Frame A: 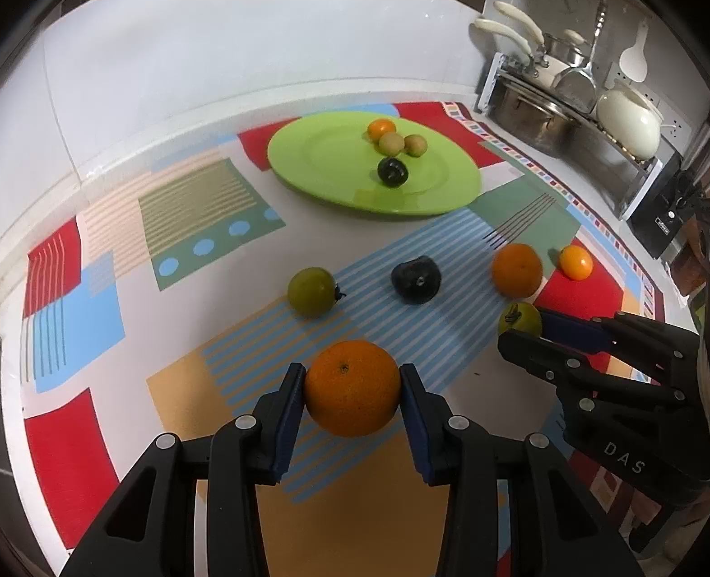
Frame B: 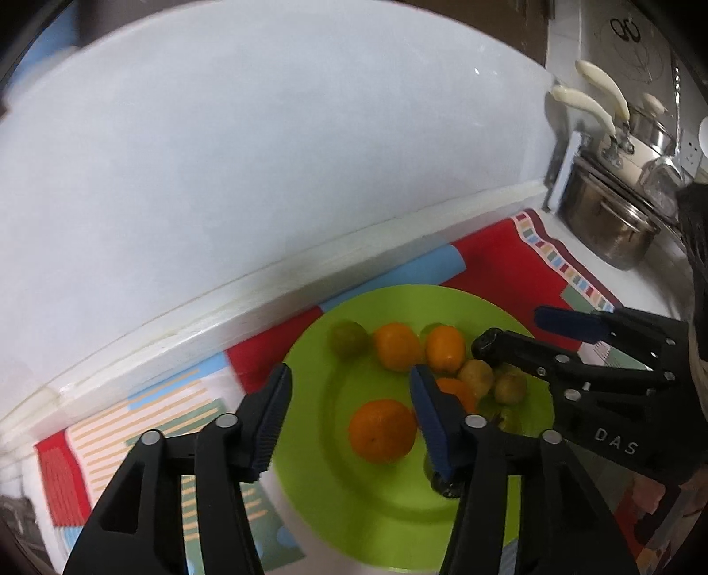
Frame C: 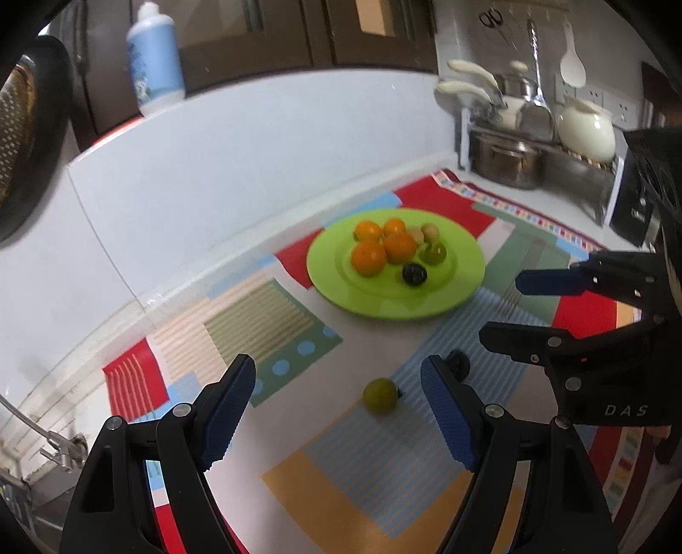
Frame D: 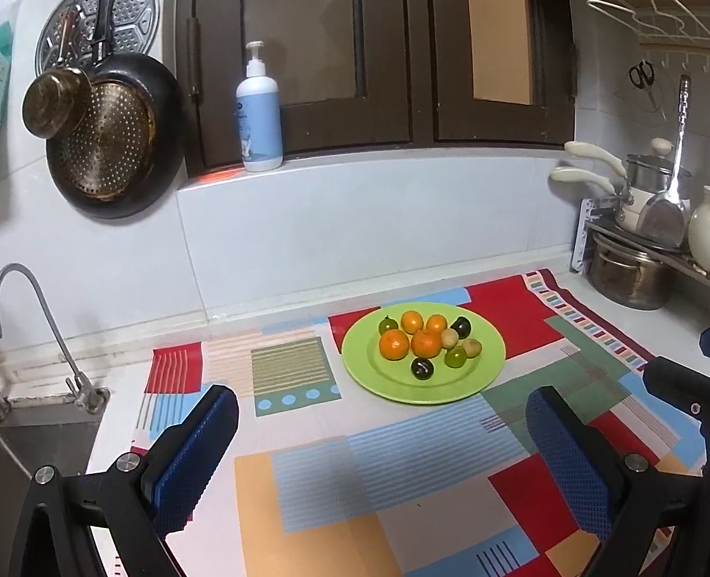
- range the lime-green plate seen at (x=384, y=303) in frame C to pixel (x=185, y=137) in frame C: 27.7cm
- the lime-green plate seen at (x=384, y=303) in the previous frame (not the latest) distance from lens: 25.8cm
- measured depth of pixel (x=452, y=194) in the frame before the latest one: 45.0cm
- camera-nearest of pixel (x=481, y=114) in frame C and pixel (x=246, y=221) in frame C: pixel (x=246, y=221) in frame C
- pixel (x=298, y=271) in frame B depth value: 20.4cm
